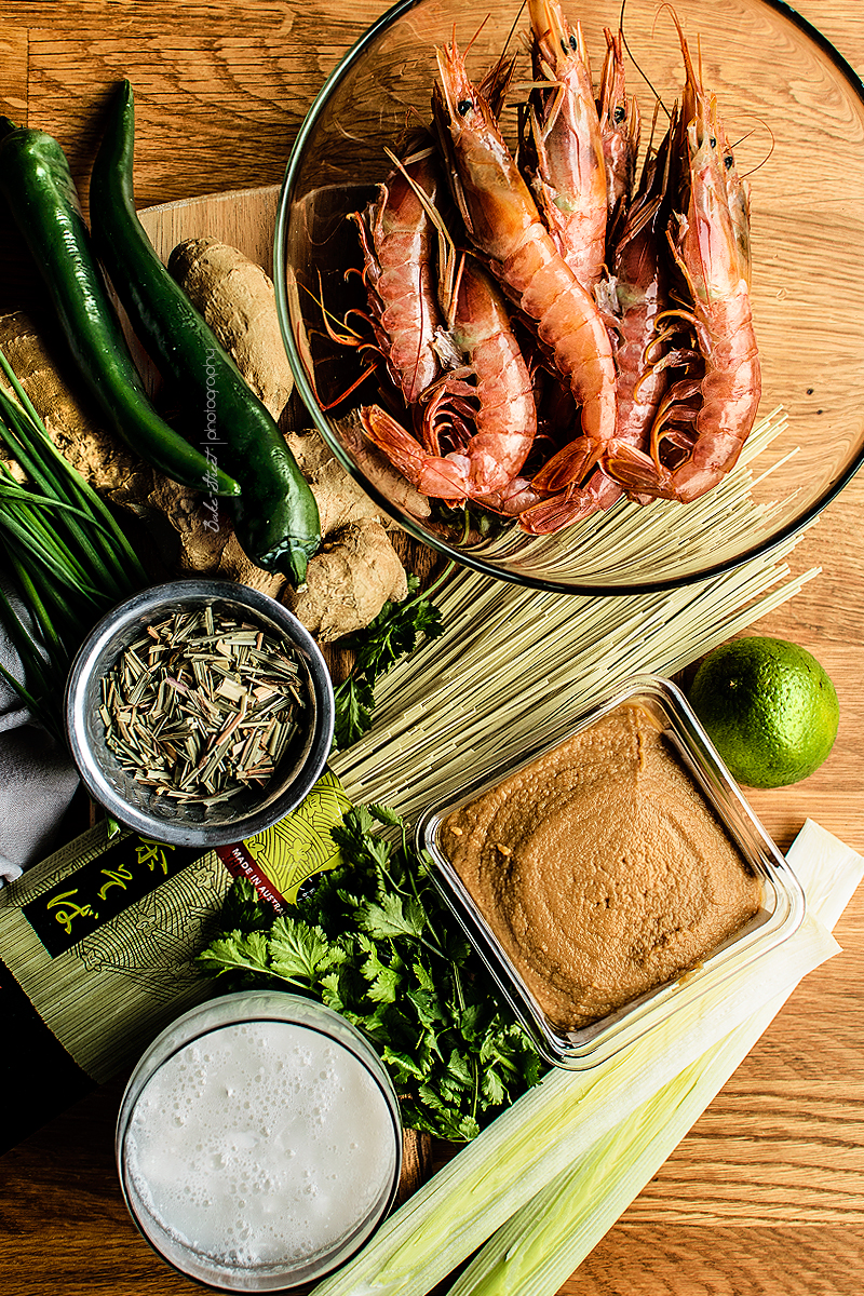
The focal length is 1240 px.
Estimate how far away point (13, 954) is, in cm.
45.4
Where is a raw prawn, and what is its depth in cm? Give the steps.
Pixel: (713, 319)
Endpoints: (682, 31), (693, 498)
Span in pixels = sqrt((693 - 682)^2 + (498 - 31)^2) = 467 px
Real span: about 14.6 cm
Depth = focal length * real span / span in pixels = 1240 * 14.6 / 467 = 38.8 cm
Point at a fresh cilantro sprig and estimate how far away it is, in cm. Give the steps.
Pixel: (389, 976)
Endpoints: (241, 880), (511, 1101)
Span in pixels = sqrt((511 - 241)^2 + (1101 - 880)^2) = 349 px
Real span: about 12.6 cm
Depth = focal length * real span / span in pixels = 1240 * 12.6 / 349 = 44.8 cm
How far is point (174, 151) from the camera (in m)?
0.459
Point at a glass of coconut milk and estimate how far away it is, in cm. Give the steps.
Pixel: (259, 1141)
Endpoints: (233, 1291), (283, 993)
Span in pixels = sqrt((283 - 233)^2 + (1291 - 993)^2) = 302 px
Real span: about 10.5 cm
Depth = focal length * real span / span in pixels = 1240 * 10.5 / 302 = 43.1 cm
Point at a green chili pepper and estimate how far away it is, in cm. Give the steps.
Pixel: (202, 365)
Endpoints: (109, 109), (304, 576)
Span in pixels = sqrt((304 - 109)^2 + (576 - 109)^2) = 506 px
Real span: about 17.3 cm
Depth = focal length * real span / span in pixels = 1240 * 17.3 / 506 = 42.4 cm
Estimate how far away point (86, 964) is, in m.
0.457
